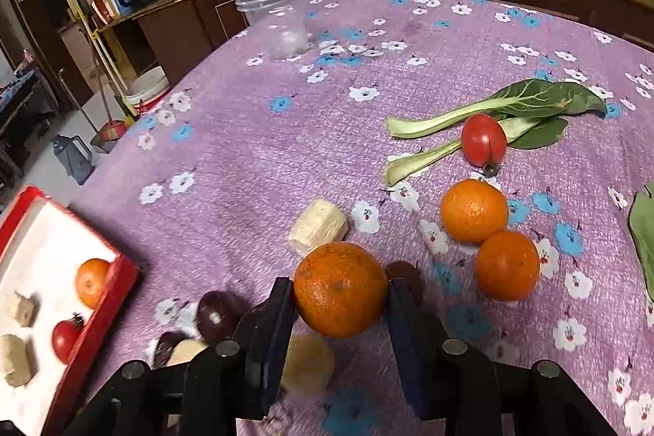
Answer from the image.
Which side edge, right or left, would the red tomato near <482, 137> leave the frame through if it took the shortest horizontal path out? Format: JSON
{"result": "right"}

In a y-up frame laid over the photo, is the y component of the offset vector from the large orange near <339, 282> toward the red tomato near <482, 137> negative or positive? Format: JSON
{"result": "positive"}

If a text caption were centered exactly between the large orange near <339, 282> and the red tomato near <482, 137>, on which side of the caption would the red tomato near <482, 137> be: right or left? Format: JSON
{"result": "right"}

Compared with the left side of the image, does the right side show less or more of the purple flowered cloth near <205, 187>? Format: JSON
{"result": "less"}

